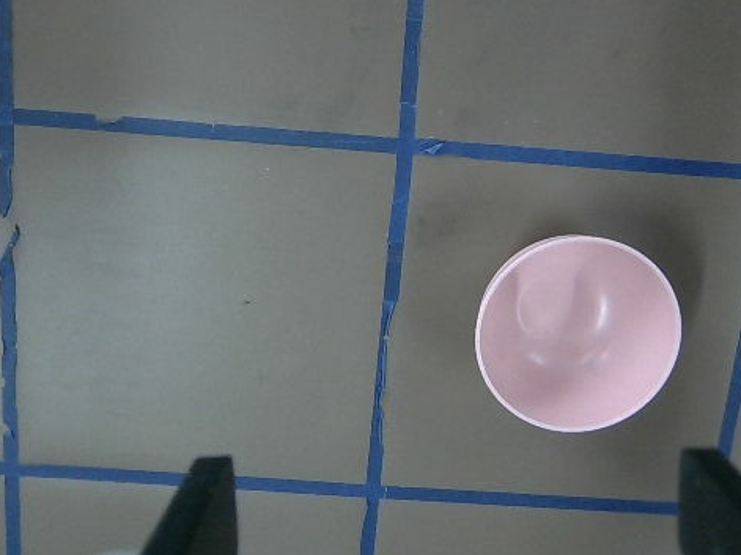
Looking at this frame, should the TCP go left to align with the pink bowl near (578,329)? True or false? False.
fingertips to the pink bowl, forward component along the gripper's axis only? Around 30.8 centimeters.
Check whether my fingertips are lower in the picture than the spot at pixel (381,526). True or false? False.
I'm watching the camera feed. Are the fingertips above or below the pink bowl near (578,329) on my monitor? Below.
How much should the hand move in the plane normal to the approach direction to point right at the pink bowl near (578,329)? 10.1 centimeters to the right; 5.3 centimeters down.
